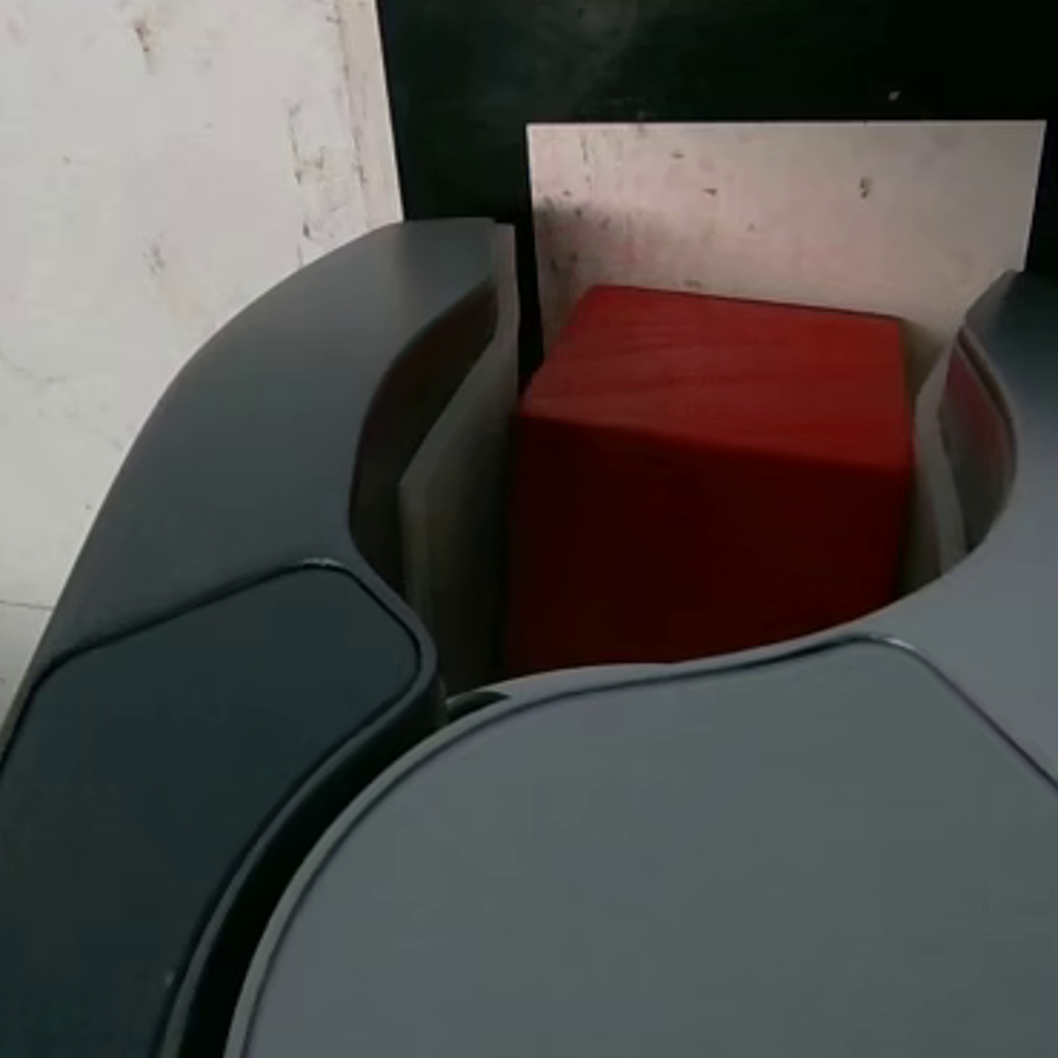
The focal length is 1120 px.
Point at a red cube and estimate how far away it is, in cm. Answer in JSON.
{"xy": [710, 450], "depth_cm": 11.3}
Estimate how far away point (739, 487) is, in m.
0.112
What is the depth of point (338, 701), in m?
0.067
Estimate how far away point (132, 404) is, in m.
0.181
